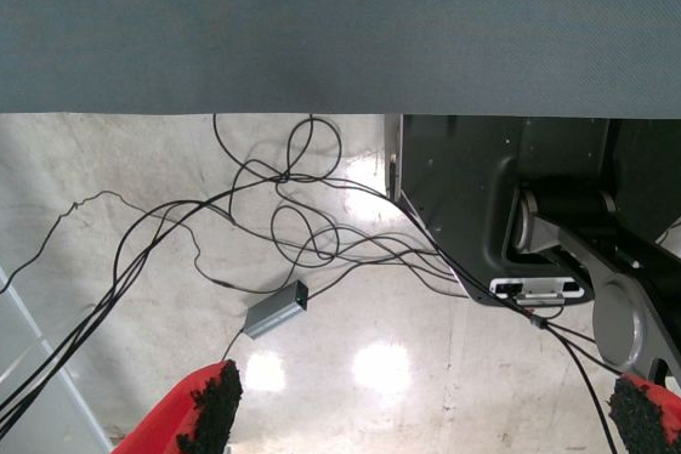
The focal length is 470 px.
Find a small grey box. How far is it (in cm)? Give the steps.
Pixel: (284, 304)
Endpoints: (242, 328), (308, 291)
Apparent size = sqrt((308 - 242)^2 + (328 - 291)^2) = 76 px
Real size: about 22.8 cm
Distance from the camera = focal length * real size / apparent size = 470 * 22.8 / 76 = 141.0 cm
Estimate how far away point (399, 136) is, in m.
0.877
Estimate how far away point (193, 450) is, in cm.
7.5
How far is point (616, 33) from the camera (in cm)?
19.5
